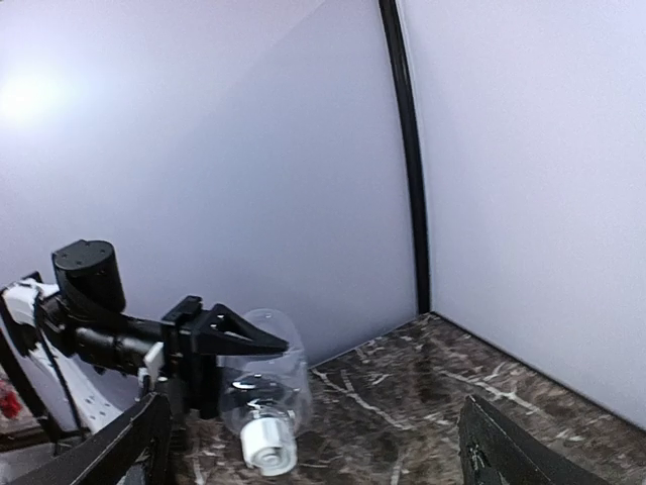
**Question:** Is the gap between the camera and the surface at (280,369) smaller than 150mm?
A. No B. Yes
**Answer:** A

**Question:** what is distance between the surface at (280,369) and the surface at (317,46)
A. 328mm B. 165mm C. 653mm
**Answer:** C

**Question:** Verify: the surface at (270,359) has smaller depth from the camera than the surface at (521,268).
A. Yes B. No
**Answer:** A

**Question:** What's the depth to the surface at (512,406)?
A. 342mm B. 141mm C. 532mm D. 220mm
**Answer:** C

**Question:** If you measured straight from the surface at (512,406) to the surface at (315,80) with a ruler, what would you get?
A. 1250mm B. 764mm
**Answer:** B

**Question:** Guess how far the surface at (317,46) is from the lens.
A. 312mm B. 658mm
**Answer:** B

